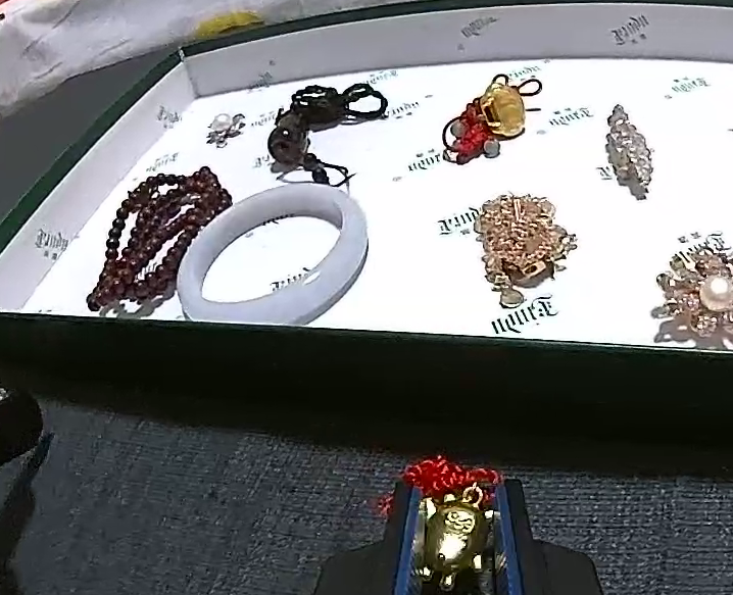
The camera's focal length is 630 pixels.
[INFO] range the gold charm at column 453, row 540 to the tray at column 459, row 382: 3.4 centimetres
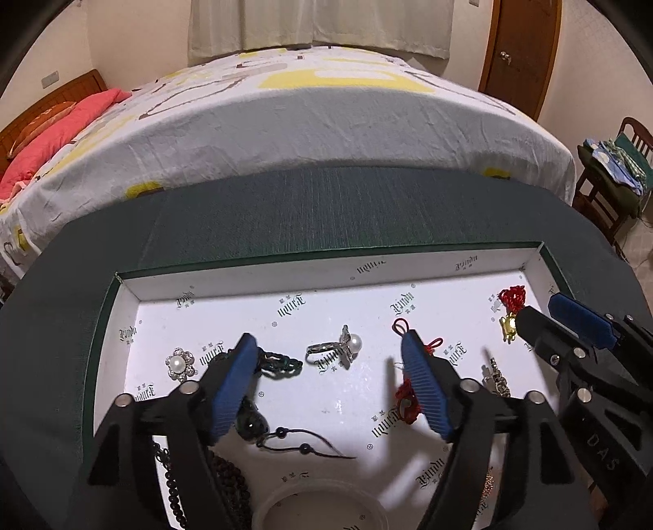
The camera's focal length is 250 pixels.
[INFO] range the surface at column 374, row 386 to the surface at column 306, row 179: 23.6 centimetres
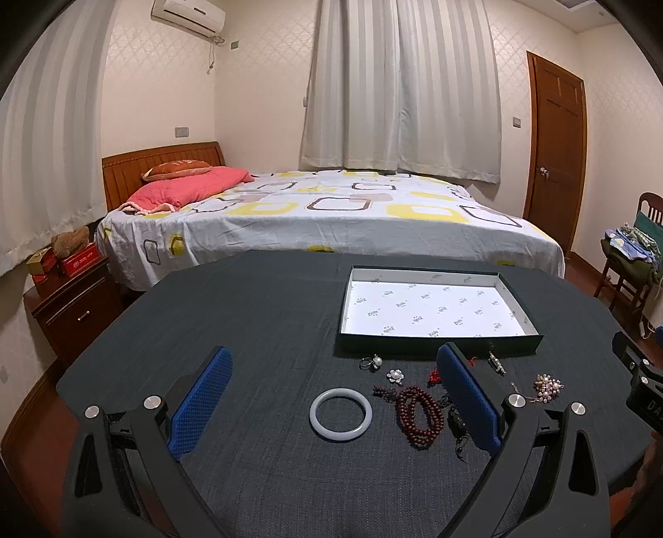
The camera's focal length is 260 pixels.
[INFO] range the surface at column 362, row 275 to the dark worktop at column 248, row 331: 25.3 centimetres
